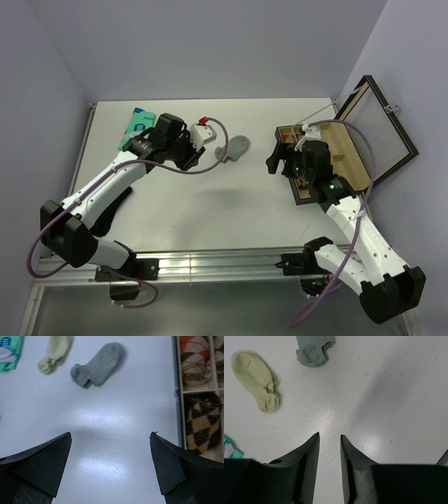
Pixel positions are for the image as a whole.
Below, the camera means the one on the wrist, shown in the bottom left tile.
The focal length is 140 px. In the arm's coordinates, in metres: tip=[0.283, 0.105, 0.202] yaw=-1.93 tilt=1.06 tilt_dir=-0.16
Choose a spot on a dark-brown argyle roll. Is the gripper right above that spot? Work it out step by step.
Dark-brown argyle roll: at (203, 423)
Spot straight below the gripper: (140, 438)
Gap right in the image: about 0.123 m
Gap up in the image: about 0.025 m
Image right, in the arm's axes = (cos(yaw), sin(yaw)) = (cos(-1.93), sin(-1.93)) = (-0.352, -0.936)
Image up, in the arm's axes = (-sin(yaw), cos(yaw)) = (0.936, -0.352)
Move = gap right * image right + gap up * image up = 0.123 * (-0.352, -0.936) + 0.025 * (0.936, -0.352) = (-0.020, -0.124) m
New position = tip + move = (0.283, 0.105) + (-0.020, -0.124) = (0.263, -0.019) m
Length of the move = sqrt((-0.020)^2 + (-0.124)^2) = 0.126 m
Lined up (within 0.02 m)? 0.126 >= 0.02, so no
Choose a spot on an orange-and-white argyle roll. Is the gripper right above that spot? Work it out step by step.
Orange-and-white argyle roll: at (194, 357)
Spot straight below the gripper: (140, 438)
Gap right in the image: about 0.117 m
Gap up in the image: about 0.154 m
Image right, in the arm's axes = (cos(yaw), sin(yaw)) = (cos(-1.93), sin(-1.93)) = (-0.352, -0.936)
Image up, in the arm's axes = (-sin(yaw), cos(yaw)) = (0.936, -0.352)
Move = gap right * image right + gap up * image up = 0.117 * (-0.352, -0.936) + 0.154 * (0.936, -0.352) = (0.103, -0.164) m
New position = tip + move = (0.283, 0.105) + (0.103, -0.164) = (0.386, -0.059) m
Length of the move = sqrt(0.103^2 + (-0.164)^2) = 0.194 m
Lined up (within 0.02 m)? 0.194 >= 0.02, so no
